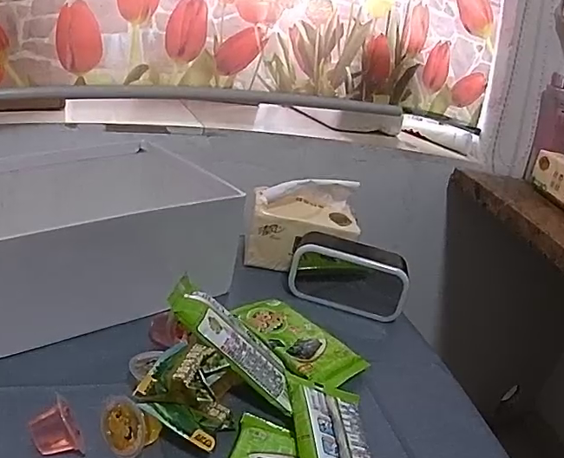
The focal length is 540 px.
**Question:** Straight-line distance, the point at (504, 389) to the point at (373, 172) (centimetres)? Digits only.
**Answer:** 84.5

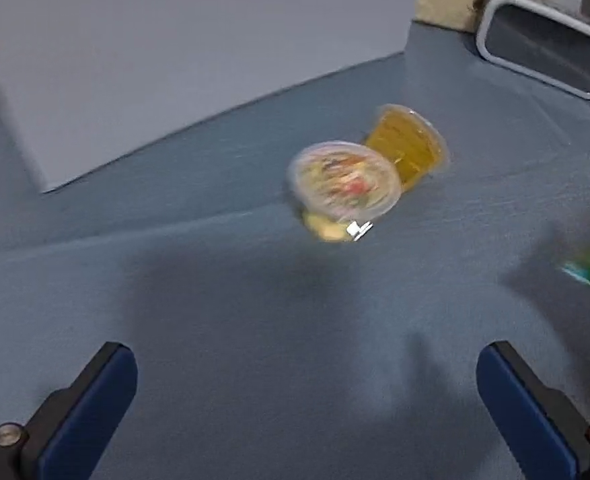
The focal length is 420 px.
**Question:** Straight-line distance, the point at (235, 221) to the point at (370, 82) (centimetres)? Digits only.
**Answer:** 15.3

